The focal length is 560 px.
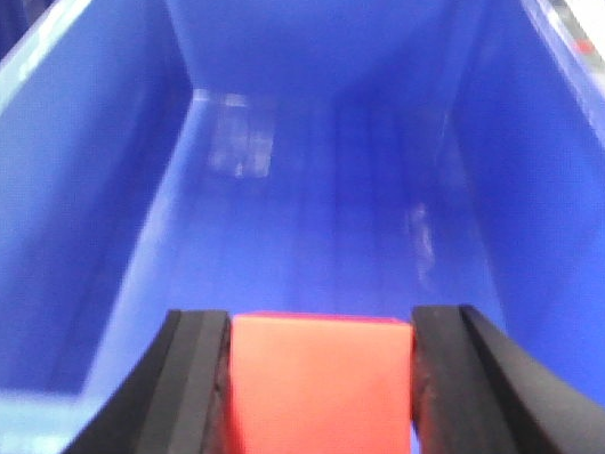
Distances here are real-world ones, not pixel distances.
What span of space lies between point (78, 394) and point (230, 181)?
8.68 inches

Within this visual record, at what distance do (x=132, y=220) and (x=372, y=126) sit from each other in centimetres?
26.1

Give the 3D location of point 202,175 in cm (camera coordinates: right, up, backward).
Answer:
(-9.1, 4.8, -51.4)

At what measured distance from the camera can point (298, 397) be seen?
10.0 cm

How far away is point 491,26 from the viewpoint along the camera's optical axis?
502 millimetres

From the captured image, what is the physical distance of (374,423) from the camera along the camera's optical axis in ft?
0.332

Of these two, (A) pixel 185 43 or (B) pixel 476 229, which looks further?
(A) pixel 185 43

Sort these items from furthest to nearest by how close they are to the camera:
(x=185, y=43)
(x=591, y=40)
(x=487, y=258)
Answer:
1. (x=591, y=40)
2. (x=185, y=43)
3. (x=487, y=258)

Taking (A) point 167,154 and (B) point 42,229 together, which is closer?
(B) point 42,229

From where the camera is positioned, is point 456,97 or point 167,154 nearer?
point 167,154

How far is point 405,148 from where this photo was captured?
0.558m

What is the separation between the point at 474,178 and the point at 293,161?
0.551 feet

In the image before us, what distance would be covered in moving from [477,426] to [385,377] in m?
0.024

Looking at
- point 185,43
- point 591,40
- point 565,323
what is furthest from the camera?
point 591,40

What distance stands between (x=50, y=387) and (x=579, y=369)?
309 millimetres

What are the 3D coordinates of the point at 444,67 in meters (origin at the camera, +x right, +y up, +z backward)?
(0.147, 0.165, -0.573)

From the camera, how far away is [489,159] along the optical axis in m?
0.479

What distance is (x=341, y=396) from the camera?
101mm

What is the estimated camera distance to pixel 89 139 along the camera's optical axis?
1.325ft

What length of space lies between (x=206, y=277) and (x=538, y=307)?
23.3cm

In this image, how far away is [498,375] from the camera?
0.277 ft

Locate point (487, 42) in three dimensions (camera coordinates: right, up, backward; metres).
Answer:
(0.171, 0.170, -0.508)

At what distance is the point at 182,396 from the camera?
8.6 cm
